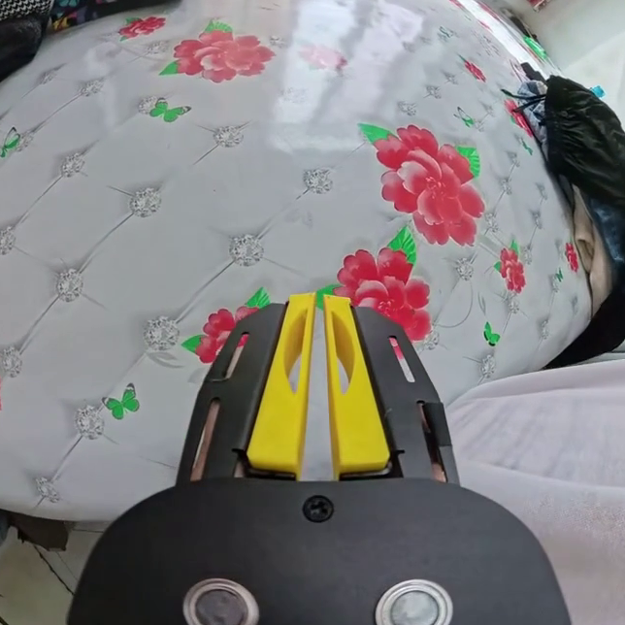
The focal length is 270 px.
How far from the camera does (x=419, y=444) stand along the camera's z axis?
0.064m

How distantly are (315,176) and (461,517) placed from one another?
0.348m

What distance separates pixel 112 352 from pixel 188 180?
206 millimetres

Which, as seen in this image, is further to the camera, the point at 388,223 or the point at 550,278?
the point at 550,278

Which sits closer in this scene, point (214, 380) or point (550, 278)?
point (214, 380)

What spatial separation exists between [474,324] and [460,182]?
24.0cm

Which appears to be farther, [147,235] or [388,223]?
[388,223]

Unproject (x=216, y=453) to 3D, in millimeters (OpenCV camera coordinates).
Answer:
(-25, 37, 63)

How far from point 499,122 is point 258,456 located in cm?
80.1

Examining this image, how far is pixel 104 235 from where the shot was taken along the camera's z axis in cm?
24.1

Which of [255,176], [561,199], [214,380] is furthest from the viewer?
[561,199]

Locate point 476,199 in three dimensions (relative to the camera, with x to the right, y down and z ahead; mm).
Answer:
(287, -195, 397)

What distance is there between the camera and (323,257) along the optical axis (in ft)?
1.013

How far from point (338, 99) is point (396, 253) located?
0.259 m

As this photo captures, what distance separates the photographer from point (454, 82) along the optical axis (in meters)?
0.441

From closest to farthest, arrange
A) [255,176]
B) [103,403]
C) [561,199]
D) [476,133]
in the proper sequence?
[103,403]
[255,176]
[476,133]
[561,199]

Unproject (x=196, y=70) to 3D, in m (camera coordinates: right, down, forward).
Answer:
(-0.175, -0.348, 0.279)

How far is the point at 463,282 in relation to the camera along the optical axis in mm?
366

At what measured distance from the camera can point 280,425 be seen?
71mm

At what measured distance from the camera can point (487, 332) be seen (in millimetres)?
373

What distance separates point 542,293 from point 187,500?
634 millimetres

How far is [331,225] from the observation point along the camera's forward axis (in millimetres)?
315

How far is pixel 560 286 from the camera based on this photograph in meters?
0.468
